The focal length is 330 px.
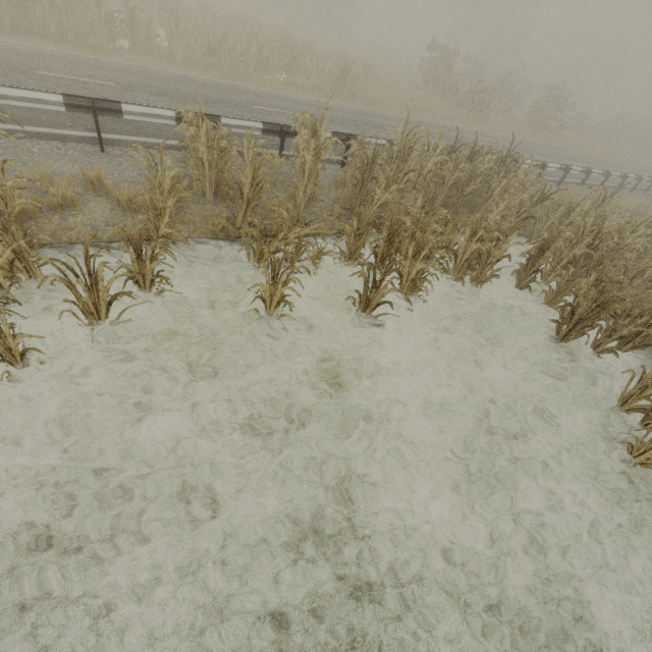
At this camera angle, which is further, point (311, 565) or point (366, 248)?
point (366, 248)

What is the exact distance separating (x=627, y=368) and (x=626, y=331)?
3.91 feet

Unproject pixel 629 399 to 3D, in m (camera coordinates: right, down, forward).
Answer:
(5.10, 1.24, 5.49)

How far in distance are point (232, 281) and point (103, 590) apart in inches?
181

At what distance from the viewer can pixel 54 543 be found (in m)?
3.08

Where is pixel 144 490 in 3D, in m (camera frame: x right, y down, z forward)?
(-1.98, 1.79, 3.55)

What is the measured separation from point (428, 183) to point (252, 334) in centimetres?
648

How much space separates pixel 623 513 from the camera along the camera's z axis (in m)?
4.50

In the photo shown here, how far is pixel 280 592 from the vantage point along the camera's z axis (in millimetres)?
3232

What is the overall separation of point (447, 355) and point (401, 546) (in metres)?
3.45

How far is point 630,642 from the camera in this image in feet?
11.5

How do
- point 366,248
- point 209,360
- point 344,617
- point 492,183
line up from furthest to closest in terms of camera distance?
1. point 492,183
2. point 366,248
3. point 209,360
4. point 344,617

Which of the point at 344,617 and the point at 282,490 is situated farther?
the point at 282,490

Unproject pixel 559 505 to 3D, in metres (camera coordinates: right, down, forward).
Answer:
(3.19, 2.45, 4.44)

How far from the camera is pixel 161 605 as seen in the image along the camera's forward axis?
296 cm

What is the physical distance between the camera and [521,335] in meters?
6.96

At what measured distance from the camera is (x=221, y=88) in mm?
12141

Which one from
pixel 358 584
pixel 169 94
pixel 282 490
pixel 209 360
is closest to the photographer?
pixel 358 584

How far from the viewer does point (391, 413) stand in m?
5.06

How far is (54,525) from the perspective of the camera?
125 inches

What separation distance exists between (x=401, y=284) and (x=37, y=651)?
6308mm

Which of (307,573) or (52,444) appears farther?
(52,444)

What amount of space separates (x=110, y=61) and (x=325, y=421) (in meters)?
14.4
